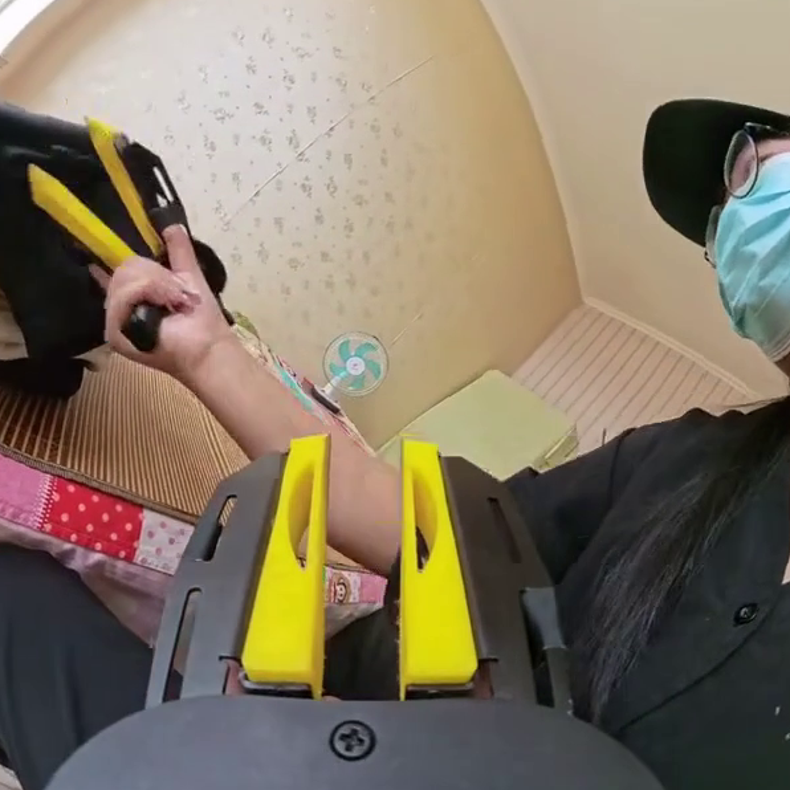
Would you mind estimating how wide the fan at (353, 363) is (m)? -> I'd estimate 0.358 m.
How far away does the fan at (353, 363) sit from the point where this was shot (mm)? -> 2057 mm.
